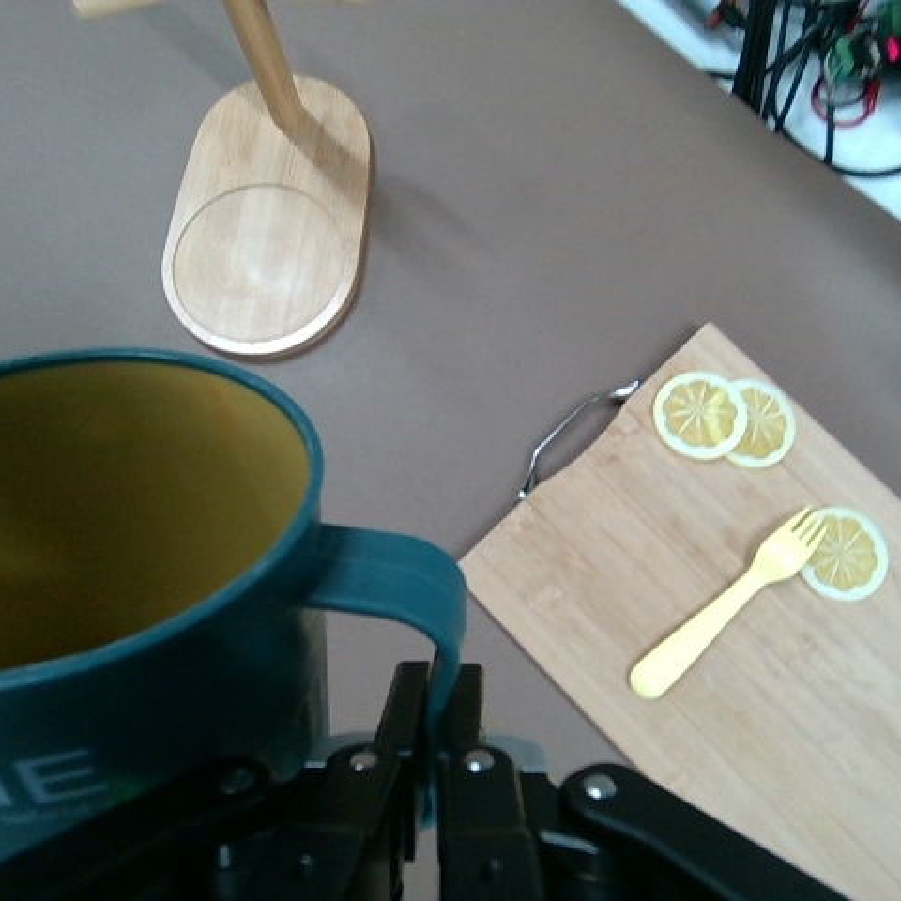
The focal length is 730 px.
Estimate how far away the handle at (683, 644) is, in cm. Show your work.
Real size ≈ 10.3 cm
Opposite edges: (636, 692), (754, 574)
Apparent size = sqrt((754 - 636)^2 + (692 - 574)^2) = 167 px
Distance from the camera = focal length * real size / apparent size = 730 * 10.3 / 167 = 45.0 cm
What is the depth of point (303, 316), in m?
0.496
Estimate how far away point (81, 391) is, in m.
0.144
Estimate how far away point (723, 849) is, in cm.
9.7
